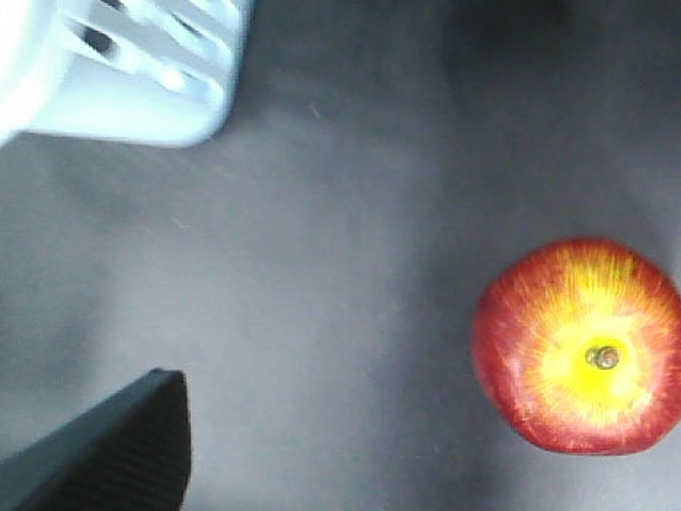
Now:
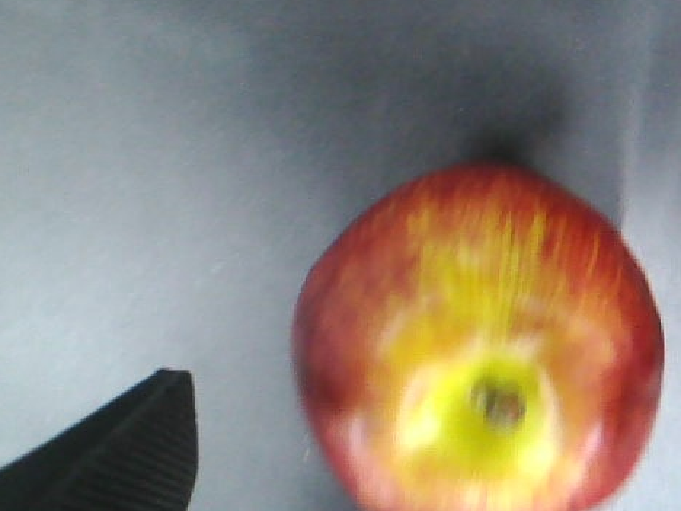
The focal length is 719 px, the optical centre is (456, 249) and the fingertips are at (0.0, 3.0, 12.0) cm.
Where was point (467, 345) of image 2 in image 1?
[588, 319]
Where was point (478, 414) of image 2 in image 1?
[591, 360]
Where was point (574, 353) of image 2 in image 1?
[648, 330]
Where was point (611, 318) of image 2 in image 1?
[669, 315]
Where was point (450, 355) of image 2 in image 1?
[578, 324]
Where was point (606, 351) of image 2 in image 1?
[666, 333]
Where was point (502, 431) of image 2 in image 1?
[604, 372]
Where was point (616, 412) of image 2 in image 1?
[671, 370]
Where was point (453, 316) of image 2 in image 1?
[582, 301]
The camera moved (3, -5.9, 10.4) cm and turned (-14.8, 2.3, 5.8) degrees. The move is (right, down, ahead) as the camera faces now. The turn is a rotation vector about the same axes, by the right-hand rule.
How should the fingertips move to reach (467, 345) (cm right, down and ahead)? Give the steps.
In image 1: (588, 319)
Lens distortion: small
Without the rotation = (588, 319) rotated by (14.8, -2.3, -5.8) degrees = (556, 120)
Parallax in y = 120 − 345 = -225 px
Pixels from centre = 120 − 249 = -129 px
Depth = (focal length × move down − pixels from centre × move ahead) / parallax = (719 × (-5.9) − (-129) × 10.4) / (-225) = (-4242.1 − (-1341.6)) / (-225) = -2900.5 / (-225) = 12.9 cm
Right of the camera = (x − centre x) × depth / focal length = (467 − 456) × 12.9 / 719 = 0.2 cm
Down from the camera = (y − centre y) × depth / focal length = (345 − 249) × 12.9 / 719 = 1.7 cm
Offset = (right, down, depth) − fingertips = (0.2, 1.7, 12.9) − (0.0, 3.0, 12.0) = (0.2, -1.3, 0.9) cm
Would the fingertips close on that exact spot? maybe
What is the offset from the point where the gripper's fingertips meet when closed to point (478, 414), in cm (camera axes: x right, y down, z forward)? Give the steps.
In image 1: (591, 360)
Lens distortion: small
Without the rotation = (591, 360) rotated by (14.8, -2.3, -5.8) degrees = (562, 161)
Parallax in y = 161 − 414 = -253 px
Pixels from centre = 161 − 249 = -88 px
Depth = (focal length × move down − pixels from centre × move ahead) / parallax = (719 × (-5.9) − (-88) × 10.4) / (-253) = (-4242.1 − (-915.2)) / (-253) = -3326.9 / (-253) = 13.1 cm
Right of the camera = (x − centre x) × depth / focal length = (478 − 456) × 13.1 / 719 = 0.4 cm
Down from the camera = (y − centre y) × depth / focal length = (414 − 249) × 13.1 / 719 = 3.0 cm
Offset = (right, down, depth) − fingertips = (0.4, 3.0, 13.1) − (0.0, 3.0, 12.0) = (0.4, 0.0, 1.1) cm
Would the fingertips close on that exact spot? maybe
